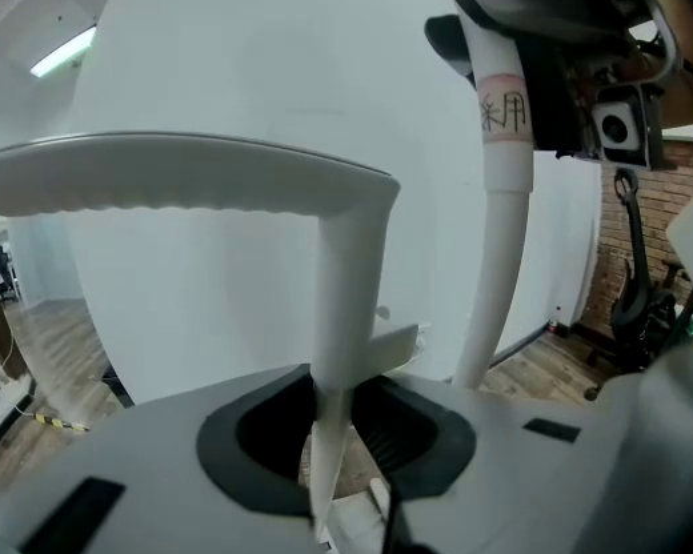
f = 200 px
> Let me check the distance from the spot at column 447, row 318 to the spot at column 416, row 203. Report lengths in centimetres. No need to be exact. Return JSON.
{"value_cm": 43}
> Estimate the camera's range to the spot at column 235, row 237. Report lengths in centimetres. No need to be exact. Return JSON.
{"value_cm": 41}
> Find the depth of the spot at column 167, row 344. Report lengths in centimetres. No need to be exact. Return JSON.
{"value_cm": 42}
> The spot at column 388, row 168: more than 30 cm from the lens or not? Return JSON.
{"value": true}
